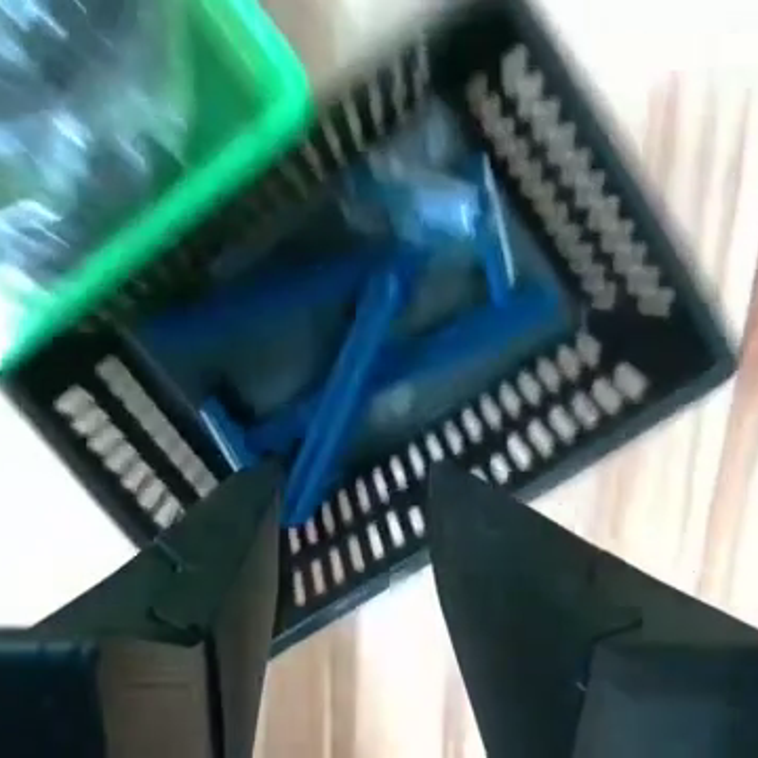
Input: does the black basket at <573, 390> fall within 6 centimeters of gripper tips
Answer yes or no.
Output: No
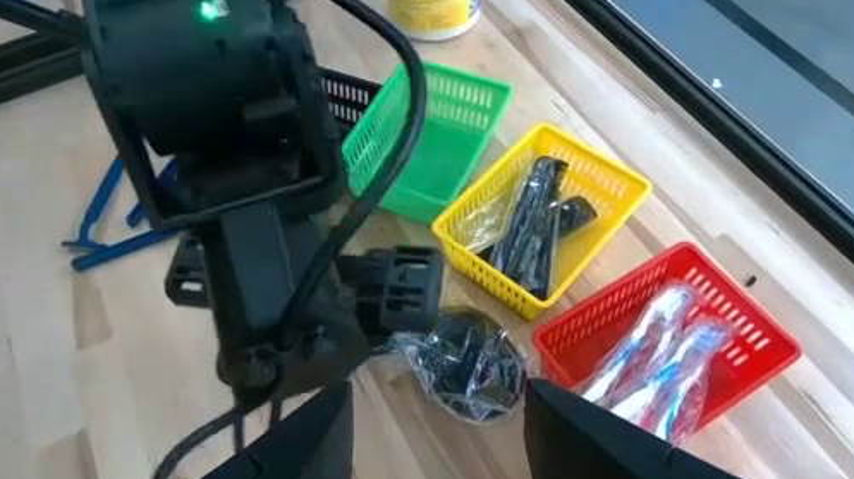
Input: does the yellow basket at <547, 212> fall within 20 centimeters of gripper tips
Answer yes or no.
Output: No
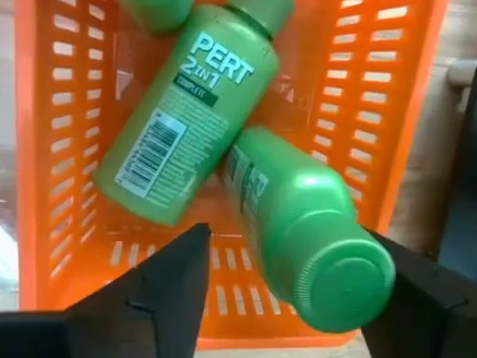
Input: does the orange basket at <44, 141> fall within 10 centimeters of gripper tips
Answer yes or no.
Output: Yes
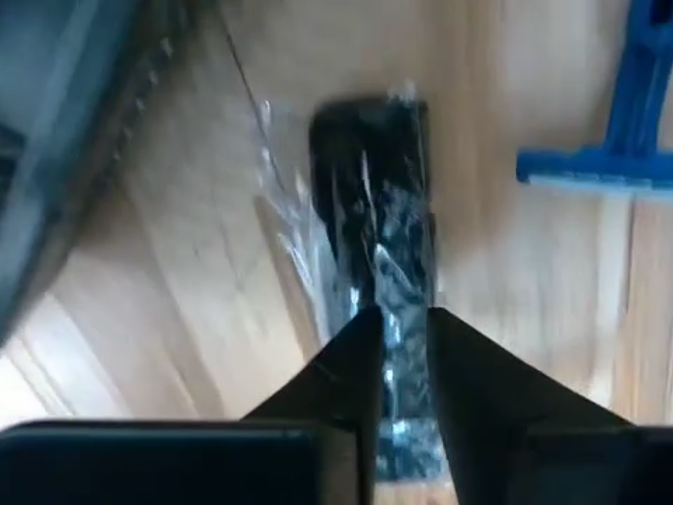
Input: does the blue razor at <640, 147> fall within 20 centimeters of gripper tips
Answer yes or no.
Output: Yes
